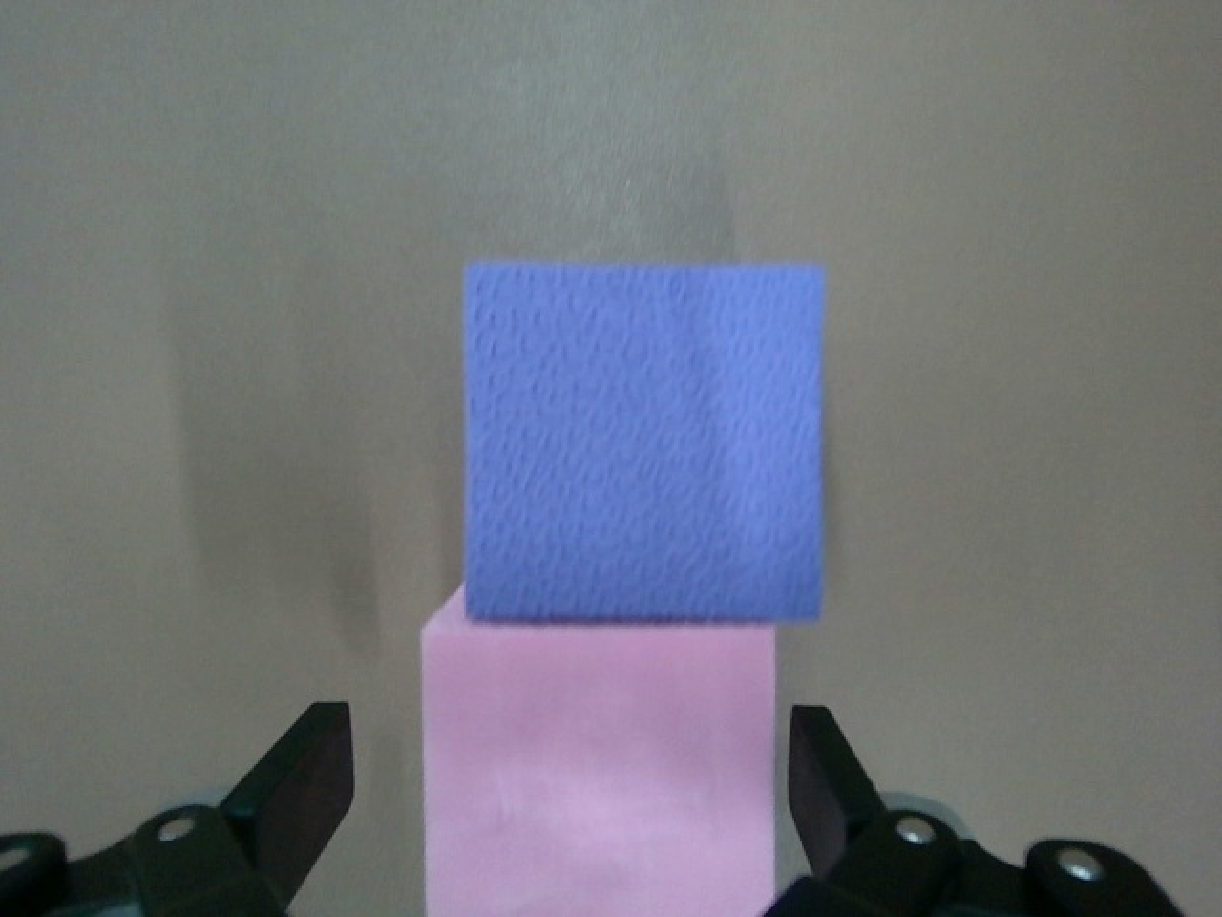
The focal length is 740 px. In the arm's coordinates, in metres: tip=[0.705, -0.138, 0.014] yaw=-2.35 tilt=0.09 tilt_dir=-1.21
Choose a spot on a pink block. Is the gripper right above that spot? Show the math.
Pink block: pixel (600, 753)
Where the gripper would land: (570, 746)
Gap right in the image ≈ 0.006 m
Gap up in the image ≈ 0.015 m
Image right, in the arm's axes = (cos(yaw), sin(yaw)) = (cos(-2.35), sin(-2.35)) = (-0.703, -0.711)
Image up, in the arm's axes = (-sin(yaw), cos(yaw)) = (0.711, -0.703)
Move = gap right × image right + gap up × image up = 0.006 × (-0.703, -0.711) + 0.015 × (0.711, -0.703) = (0.006, -0.015) m
Goal = tip + move = (0.705, -0.138) + (0.006, -0.015) = (0.711, -0.153) m
Distance to move = √(0.006² + (-0.015)²) = 0.016 m
Lined up (within 0.02 m)? 0.016 < 0.02, so yes
